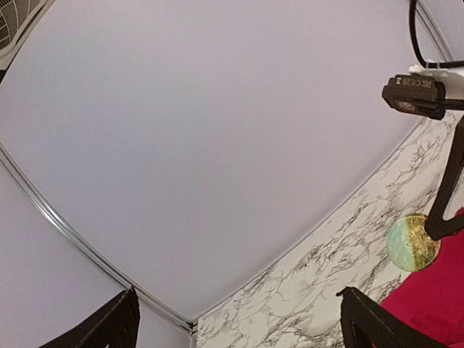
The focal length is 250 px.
Would a small leftward step of the gripper, as seen by the wrist camera, shrink its side-to-side gap to the disc? no
If the photo were flipped vertically, which side would the red fabric near (x=428, y=302) be on, left or right? right
Which word, right or left, makes 'the disc is not to the ___ of the gripper' false from the camera's view? right
